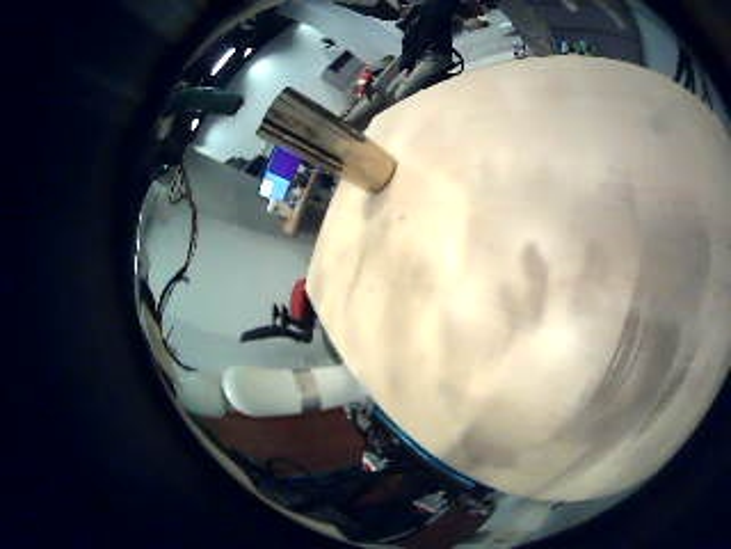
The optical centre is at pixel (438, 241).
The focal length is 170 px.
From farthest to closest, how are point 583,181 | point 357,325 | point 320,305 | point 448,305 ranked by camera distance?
point 320,305
point 357,325
point 448,305
point 583,181

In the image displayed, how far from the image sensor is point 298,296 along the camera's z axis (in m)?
1.207

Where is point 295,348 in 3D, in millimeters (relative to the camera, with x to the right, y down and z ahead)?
(-1604, 1197, 1348)

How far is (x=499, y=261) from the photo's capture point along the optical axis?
0.524 feet

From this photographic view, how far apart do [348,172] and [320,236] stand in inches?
13.68

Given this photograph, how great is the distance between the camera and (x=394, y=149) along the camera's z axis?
0.351 meters

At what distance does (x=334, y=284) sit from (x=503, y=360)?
0.374 meters

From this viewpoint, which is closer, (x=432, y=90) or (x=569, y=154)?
(x=569, y=154)

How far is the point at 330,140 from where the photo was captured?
0.242 metres

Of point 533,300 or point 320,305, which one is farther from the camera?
point 320,305

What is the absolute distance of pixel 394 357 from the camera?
0.199 metres

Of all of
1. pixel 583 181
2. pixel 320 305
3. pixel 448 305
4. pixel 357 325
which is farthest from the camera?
pixel 320 305

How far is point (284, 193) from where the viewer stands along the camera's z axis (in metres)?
1.496

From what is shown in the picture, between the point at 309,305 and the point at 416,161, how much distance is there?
1619 mm

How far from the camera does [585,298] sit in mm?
105

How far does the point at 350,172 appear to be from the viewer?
30.4 centimetres

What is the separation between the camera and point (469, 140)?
0.733 ft

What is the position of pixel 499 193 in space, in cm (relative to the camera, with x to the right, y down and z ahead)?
(6.5, -5.3, 17.8)

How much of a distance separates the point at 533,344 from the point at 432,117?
39.2 centimetres

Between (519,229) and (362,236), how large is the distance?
0.286 meters

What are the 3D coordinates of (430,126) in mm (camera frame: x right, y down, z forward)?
(-16, -222, 294)

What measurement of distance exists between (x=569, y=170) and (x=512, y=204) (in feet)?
0.220

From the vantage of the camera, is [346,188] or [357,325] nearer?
[357,325]
